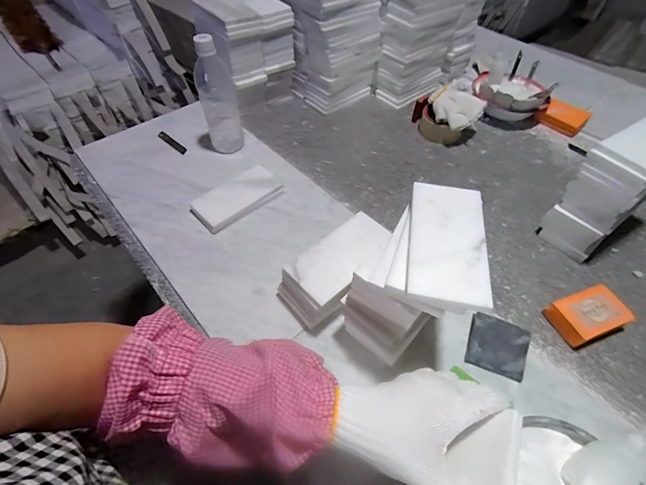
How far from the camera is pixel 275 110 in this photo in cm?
82.8

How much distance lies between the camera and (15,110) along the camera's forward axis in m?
1.47

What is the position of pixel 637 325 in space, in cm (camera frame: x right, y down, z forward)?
(45.6, 12.0, 48.9)

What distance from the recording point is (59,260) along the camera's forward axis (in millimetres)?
1628

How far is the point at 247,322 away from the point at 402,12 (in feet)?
2.43

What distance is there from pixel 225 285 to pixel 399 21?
2.110ft

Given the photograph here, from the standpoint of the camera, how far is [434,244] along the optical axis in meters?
0.34

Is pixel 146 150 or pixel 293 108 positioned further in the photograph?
pixel 293 108

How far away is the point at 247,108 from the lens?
78.3 cm

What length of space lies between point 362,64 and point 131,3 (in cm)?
117.7

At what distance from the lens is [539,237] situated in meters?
0.59

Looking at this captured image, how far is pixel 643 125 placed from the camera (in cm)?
49.0

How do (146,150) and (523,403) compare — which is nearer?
(523,403)

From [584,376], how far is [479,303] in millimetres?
275

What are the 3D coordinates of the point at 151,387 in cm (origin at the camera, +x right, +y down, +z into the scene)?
(-13.6, 11.5, 26.8)

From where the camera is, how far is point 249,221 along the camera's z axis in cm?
58.5

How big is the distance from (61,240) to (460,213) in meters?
1.86

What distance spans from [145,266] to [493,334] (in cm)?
52.1

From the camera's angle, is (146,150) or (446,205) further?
(146,150)

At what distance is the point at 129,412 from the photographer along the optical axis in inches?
10.23

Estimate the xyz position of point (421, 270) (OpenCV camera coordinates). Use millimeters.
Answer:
(94, 27, 322)

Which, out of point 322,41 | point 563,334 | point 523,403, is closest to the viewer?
point 523,403

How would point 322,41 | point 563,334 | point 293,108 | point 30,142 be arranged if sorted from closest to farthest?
point 563,334 < point 322,41 < point 293,108 < point 30,142
